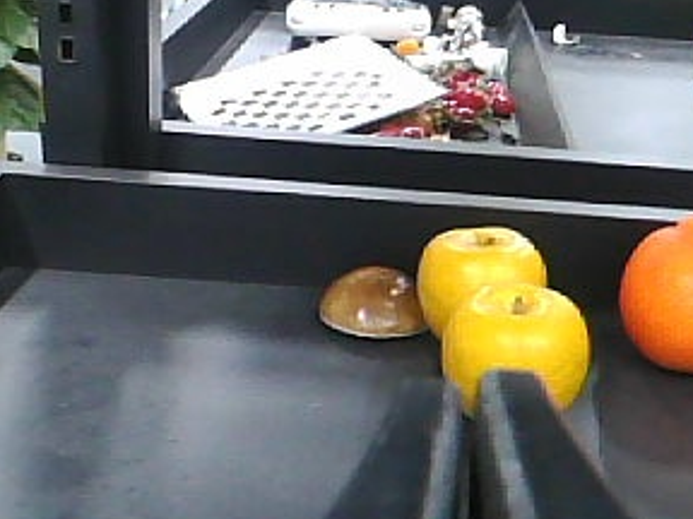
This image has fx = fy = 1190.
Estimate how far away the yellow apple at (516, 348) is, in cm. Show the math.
True size ≈ 8.0 cm
Edges: (443, 348), (588, 348)
Size in pixels = 588 - 443 = 145 px
Depth = focal length * true size / size in pixels = 1190 * 8.0 / 145 = 65.7 cm
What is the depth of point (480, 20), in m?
1.502
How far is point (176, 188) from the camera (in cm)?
79.8
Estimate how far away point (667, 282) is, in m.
0.722
